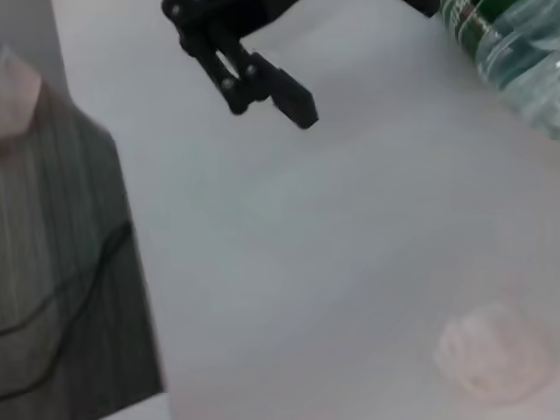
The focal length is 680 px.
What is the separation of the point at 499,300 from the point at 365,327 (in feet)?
0.21

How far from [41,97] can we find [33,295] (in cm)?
52.4

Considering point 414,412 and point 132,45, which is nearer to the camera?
point 414,412

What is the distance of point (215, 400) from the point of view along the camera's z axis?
1.126ft

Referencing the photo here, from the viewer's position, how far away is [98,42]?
0.48 metres

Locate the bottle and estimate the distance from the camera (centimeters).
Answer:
(533, 31), 31.2 centimeters

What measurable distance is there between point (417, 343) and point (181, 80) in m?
0.23

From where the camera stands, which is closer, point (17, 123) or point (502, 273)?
point (502, 273)

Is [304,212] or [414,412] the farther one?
[304,212]

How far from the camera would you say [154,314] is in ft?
1.24

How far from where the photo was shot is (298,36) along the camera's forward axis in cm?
42.9

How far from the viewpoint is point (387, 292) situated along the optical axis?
339mm

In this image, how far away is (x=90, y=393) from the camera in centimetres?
130.5

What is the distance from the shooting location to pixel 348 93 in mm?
398

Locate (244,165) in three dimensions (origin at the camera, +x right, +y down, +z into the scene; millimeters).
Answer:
(-21, -26, 399)

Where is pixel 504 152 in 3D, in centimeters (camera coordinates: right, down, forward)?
(11.5, -2.9, 35.1)

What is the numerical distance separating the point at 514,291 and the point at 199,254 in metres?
0.17

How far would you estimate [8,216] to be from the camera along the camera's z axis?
1.56 metres
